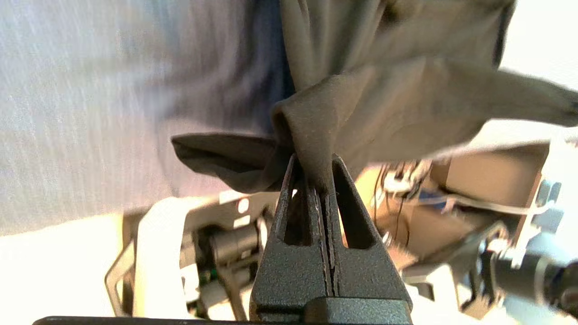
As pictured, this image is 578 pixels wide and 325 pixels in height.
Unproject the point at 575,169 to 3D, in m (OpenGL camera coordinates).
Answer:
(1.017, -0.008, -1.023)

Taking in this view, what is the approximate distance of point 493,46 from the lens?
417 mm

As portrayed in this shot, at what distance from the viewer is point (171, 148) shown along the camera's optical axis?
0.727ft

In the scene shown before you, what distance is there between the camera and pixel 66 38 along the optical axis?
0.16m

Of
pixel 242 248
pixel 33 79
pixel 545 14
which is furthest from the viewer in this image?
pixel 242 248

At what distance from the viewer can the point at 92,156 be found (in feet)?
0.64

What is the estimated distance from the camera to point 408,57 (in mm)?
319

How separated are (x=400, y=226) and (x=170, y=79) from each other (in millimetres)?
1359

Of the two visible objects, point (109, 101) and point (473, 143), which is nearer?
point (109, 101)

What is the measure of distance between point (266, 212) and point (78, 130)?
57.6 centimetres

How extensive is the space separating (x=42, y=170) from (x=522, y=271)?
629 millimetres

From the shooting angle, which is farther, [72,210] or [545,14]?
[545,14]

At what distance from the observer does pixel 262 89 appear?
0.24 metres

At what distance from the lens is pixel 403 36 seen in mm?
312

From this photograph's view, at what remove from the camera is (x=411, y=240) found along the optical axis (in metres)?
1.41

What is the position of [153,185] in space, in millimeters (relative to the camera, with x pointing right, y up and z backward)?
(-109, -15, -236)

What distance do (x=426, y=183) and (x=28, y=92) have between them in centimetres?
147.7

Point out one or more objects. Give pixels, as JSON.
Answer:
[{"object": "fabric", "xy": [361, 103]}]
